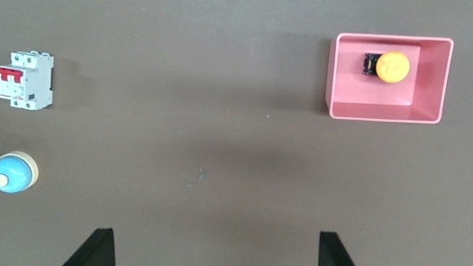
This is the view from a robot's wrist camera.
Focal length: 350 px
Q: i need the depth for the yellow button
Measure in centimeters. Tell me briefly.
A: The distance from the camera to the yellow button is 42.3 centimetres.
Q: is the yellow button over 9.4 centimetres wide
True or false?
A: False
